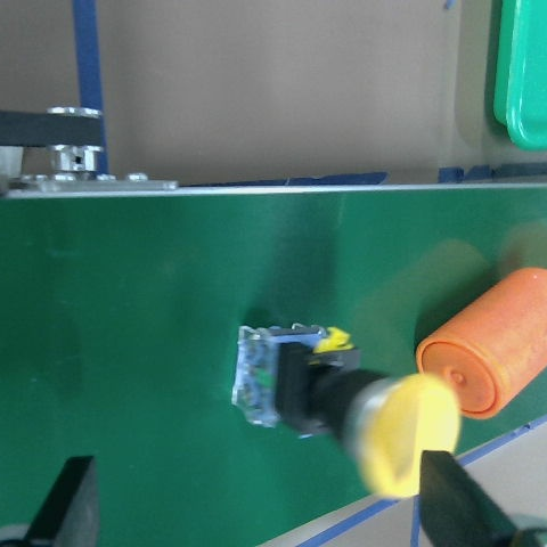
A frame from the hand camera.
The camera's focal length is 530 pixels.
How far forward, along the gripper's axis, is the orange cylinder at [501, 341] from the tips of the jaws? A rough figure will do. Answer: 4 in
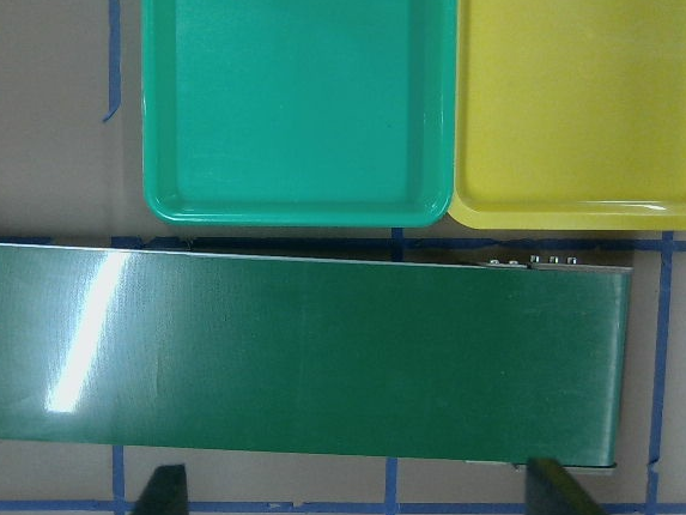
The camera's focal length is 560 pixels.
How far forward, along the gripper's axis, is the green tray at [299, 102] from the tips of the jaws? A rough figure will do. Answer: 13 in
